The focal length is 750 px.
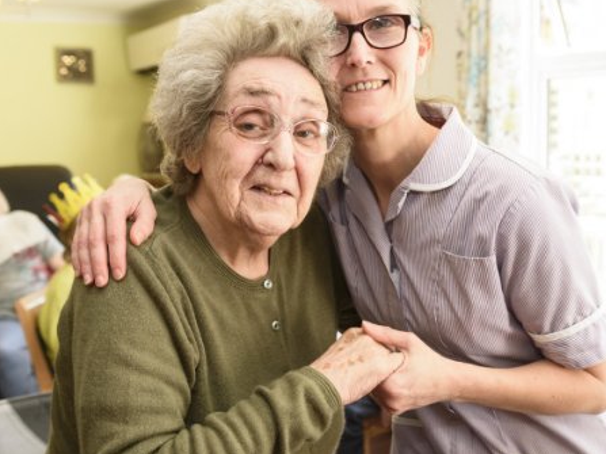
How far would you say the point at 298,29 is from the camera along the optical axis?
3.41 ft

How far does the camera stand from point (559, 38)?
366 cm

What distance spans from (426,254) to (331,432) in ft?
1.05

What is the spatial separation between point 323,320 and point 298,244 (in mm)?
128

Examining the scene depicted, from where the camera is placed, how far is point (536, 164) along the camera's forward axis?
3.68 ft

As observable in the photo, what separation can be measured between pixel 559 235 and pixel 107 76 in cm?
704

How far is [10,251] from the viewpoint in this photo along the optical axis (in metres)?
3.96

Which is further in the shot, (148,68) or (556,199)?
(148,68)

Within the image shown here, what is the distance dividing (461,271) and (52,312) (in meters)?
1.91

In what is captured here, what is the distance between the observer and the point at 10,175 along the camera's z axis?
14.5 feet

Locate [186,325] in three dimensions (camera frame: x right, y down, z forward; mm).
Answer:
(-150, 128, 969)

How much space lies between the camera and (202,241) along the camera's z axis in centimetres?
105

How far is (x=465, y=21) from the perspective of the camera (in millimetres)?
3445

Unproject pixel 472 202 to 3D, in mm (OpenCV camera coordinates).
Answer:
(243, -35, 1060)

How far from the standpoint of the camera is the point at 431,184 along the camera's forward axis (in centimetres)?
109

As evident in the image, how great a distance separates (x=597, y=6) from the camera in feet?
11.4

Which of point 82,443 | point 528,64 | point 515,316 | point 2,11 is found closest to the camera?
point 82,443

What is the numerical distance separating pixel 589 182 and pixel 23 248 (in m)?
2.94

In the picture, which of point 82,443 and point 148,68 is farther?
point 148,68

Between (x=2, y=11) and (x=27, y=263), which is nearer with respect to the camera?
(x=27, y=263)

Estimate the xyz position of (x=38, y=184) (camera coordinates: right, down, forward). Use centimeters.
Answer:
(-155, -25, 445)

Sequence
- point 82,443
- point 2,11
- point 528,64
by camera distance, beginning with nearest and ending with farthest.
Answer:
point 82,443 < point 528,64 < point 2,11

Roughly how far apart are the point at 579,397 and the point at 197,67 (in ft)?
2.35
